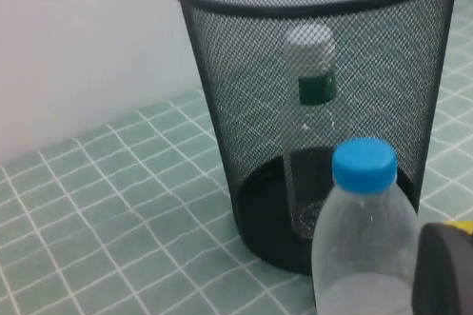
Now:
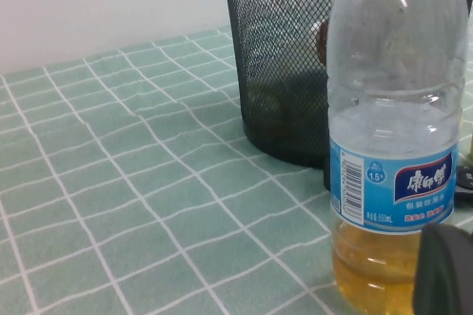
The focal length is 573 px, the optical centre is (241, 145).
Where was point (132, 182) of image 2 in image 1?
[142, 300]
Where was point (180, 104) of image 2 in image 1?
[175, 197]
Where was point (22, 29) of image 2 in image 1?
[16, 120]
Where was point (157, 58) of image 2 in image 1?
[146, 133]
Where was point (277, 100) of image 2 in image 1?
[266, 217]
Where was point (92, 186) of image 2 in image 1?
[107, 306]
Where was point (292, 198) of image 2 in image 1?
[287, 314]
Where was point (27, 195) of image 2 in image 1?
out of view
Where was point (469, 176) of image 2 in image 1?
hidden
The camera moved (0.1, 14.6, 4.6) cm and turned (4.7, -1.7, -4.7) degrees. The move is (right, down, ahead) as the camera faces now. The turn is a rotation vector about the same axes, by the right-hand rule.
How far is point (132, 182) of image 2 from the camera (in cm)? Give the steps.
Same point in image 1: (142, 300)
Lens distortion: small
With the camera's turn undone = (142, 300) rotated by (-4.7, 1.7, 4.7) degrees = (143, 342)
Parallax in y = 342 - 182 = 160 px
Pixels from centre = 342 - 145 = 197 px
Depth = (focal length × move down - pixels from centre × move ahead) / parallax = (573 × 14.6 - 197 × 4.6) / 160 = (8365.8 - 906.2) / 160 = 7459.6 / 160 = 46.6 cm
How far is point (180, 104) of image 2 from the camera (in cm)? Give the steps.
Same point in image 1: (175, 197)
Lens distortion: small
With the camera's turn undone = (175, 197) rotated by (-4.7, 1.7, 4.7) degrees = (186, 240)
Parallax in y = 240 - 104 = 136 px
Pixels from centre = 240 - 145 = 95 px
Depth = (focal length × move down - pixels from centre × move ahead) / parallax = (573 × 14.6 - 95 × 4.6) / 136 = (8365.8 - 437) / 136 = 7928.8 / 136 = 58.3 cm
